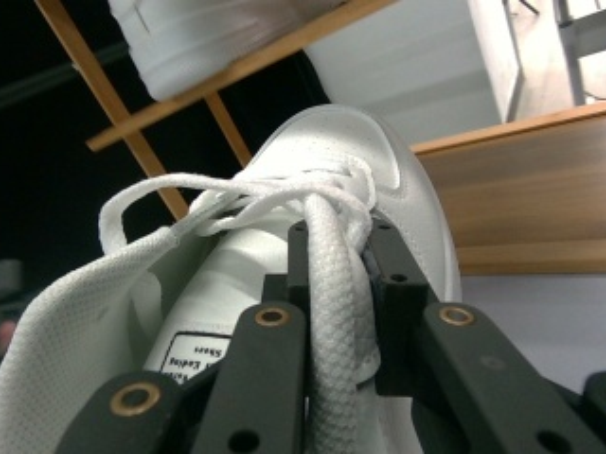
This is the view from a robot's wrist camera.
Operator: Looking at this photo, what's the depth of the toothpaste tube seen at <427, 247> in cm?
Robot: No toothpaste tube visible.
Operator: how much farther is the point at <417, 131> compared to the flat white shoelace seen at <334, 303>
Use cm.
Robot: 190.6
